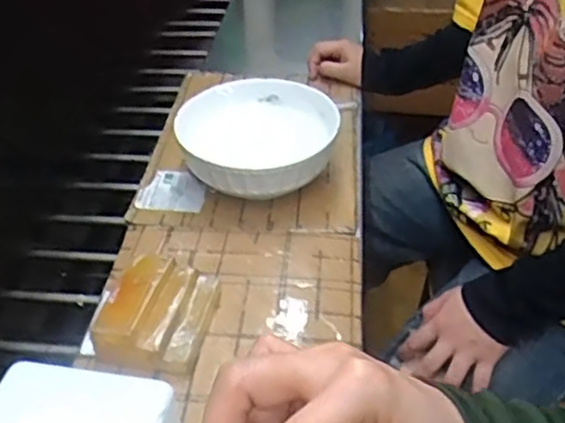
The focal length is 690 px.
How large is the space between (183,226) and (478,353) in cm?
32.6

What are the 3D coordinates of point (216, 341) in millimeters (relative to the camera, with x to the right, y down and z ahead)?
(-56, 109, 591)

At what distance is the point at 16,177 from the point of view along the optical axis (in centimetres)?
97.5

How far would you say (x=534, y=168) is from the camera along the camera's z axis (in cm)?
68.8

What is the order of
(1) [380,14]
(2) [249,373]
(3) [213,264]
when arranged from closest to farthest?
(2) [249,373]
(3) [213,264]
(1) [380,14]

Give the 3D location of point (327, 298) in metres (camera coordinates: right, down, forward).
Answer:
(0.039, 0.077, 0.624)

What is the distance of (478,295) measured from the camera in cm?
73.2

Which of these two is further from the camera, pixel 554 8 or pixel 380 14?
pixel 380 14

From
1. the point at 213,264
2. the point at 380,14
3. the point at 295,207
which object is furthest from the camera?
the point at 380,14

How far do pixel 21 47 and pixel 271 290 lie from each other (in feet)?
3.919

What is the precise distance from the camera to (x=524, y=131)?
2.243ft

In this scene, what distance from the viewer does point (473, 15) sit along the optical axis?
0.918 metres

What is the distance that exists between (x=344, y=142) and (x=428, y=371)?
11.01 inches

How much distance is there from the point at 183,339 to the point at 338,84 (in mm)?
503

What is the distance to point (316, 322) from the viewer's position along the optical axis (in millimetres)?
598

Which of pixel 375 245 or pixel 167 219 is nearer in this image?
pixel 167 219

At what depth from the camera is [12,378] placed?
433 millimetres

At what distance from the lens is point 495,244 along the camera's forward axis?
782mm

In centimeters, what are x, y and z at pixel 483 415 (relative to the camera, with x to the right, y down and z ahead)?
(8.1, 8.2, 29.0)

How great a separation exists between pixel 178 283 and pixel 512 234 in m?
0.360

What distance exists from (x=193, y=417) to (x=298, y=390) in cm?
28.9

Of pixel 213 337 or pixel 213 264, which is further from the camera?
pixel 213 264

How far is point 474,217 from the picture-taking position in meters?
0.795
